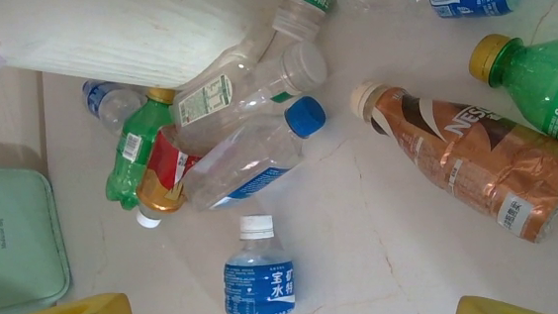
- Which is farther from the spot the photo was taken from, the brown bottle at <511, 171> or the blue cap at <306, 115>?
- the blue cap
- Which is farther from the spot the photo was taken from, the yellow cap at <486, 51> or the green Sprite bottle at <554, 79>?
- the yellow cap
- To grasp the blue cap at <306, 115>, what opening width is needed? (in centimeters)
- 3.2 cm
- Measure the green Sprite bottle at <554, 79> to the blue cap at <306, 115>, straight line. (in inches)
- 6.8 in
